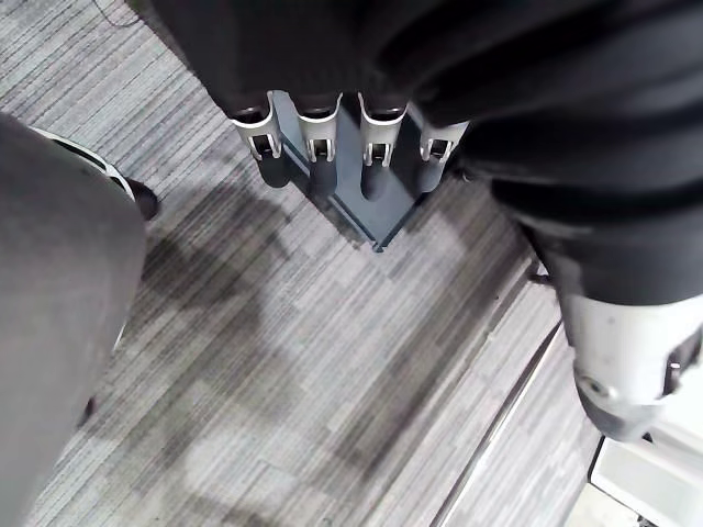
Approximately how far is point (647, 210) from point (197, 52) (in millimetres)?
96

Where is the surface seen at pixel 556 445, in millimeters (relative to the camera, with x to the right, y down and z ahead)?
(645, 563, 1111)

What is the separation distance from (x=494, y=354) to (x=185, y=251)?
0.777 m

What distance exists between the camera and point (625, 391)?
10.9cm

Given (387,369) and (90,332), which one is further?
(387,369)

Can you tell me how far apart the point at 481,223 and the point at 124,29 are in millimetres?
748

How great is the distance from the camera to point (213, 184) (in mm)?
547

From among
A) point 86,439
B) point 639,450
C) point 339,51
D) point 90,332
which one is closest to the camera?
point 339,51

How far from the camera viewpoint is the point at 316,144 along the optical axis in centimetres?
13.8

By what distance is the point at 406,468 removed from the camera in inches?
32.48

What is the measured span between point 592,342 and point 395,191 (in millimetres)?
490

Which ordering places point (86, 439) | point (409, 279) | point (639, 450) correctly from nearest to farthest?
point (86, 439)
point (409, 279)
point (639, 450)

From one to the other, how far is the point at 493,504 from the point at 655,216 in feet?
4.012

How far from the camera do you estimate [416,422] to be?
815 mm

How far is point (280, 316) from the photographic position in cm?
63.2

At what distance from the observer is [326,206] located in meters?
0.640

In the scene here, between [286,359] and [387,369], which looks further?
[387,369]

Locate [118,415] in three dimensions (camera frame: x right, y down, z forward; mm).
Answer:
(-388, 227, 541)

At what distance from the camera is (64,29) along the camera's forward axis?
1.441 feet

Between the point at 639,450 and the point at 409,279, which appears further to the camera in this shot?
the point at 639,450

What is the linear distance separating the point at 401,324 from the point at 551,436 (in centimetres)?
75.2

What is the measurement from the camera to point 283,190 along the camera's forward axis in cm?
59.9

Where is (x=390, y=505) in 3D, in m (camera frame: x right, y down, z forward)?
(0.073, 0.562, 0.819)
